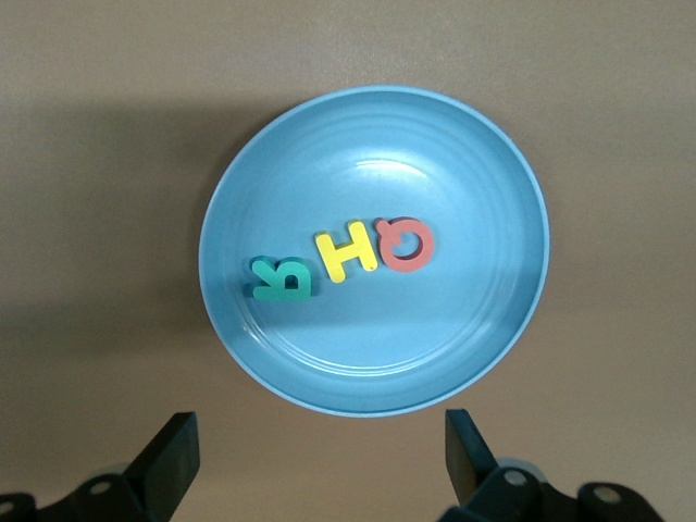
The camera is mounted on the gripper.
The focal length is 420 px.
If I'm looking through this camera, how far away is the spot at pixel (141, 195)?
About 235 millimeters.

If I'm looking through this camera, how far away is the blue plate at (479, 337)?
About 270 millimeters.

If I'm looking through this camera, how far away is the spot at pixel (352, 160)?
About 234 millimeters.

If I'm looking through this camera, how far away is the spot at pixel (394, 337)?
About 274 millimeters.

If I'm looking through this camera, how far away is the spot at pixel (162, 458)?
About 120 millimeters.

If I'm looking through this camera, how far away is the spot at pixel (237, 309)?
About 248 millimeters.

